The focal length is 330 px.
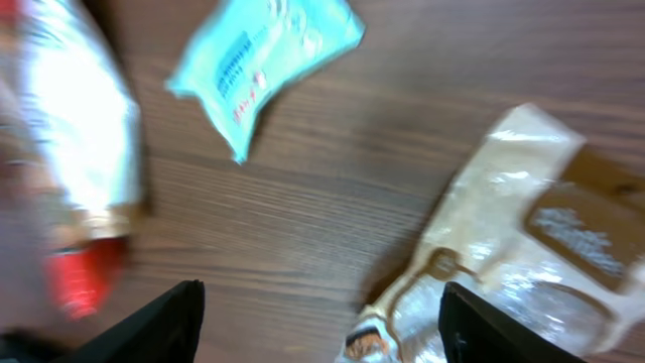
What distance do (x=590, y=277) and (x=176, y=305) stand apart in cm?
22.5

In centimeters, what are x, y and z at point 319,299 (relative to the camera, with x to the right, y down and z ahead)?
(0.0, 10.6, 28.8)

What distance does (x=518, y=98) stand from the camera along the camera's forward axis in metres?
0.200

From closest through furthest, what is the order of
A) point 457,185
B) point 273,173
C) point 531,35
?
point 531,35 → point 457,185 → point 273,173

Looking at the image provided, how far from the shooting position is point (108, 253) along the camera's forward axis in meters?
0.307

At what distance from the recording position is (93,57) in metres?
0.244

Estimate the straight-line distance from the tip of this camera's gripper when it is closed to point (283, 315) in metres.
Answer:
0.231

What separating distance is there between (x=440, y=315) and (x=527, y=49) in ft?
0.573

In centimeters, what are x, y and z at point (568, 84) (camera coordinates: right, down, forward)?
(14.7, -5.7, 19.1)

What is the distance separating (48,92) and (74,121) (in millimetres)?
25

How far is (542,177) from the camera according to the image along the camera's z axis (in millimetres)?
198

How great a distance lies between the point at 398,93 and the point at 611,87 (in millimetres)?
119

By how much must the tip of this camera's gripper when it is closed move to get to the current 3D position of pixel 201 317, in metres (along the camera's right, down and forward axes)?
(-0.035, 0.006, 0.002)

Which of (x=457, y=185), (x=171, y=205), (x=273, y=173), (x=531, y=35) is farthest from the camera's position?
(x=171, y=205)

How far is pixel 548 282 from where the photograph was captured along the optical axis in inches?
7.81

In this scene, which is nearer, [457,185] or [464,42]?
[464,42]

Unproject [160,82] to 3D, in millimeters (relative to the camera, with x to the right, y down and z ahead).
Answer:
(-129, -80, 264)

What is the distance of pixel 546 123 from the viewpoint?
19.9 cm

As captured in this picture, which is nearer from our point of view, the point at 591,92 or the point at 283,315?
the point at 591,92

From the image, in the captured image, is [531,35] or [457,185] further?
[457,185]

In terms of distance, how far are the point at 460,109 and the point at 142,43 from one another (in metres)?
0.245

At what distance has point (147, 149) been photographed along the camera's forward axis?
289 mm

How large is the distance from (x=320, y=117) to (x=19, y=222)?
379 mm

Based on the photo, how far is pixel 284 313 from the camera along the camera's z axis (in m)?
0.303

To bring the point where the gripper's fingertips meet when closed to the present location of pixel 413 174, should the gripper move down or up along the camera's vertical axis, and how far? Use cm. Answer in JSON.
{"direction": "up", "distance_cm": 3.9}

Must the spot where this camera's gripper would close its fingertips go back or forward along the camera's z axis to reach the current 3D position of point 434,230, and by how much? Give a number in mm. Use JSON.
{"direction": "forward", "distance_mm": 132}

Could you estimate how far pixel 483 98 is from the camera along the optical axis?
0.673ft
